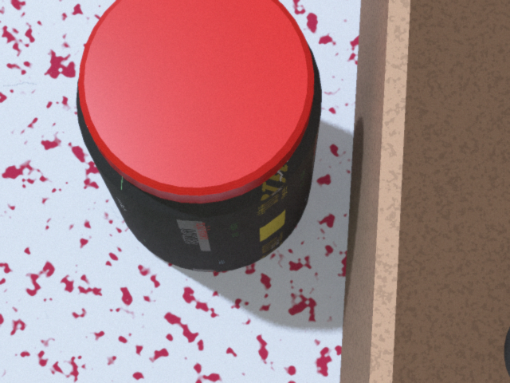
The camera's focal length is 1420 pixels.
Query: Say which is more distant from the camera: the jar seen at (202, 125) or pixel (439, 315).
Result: pixel (439, 315)
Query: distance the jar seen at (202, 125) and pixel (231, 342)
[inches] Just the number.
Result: 5.6
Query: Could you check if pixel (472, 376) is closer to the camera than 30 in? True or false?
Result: True.
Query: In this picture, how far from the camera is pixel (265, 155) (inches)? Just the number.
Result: 16.3
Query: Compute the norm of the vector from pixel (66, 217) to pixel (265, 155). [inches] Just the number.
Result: 6.0
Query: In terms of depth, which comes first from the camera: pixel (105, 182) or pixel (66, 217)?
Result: pixel (105, 182)
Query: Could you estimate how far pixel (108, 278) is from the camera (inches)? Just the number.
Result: 21.3
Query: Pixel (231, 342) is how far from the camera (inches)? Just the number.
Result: 21.1
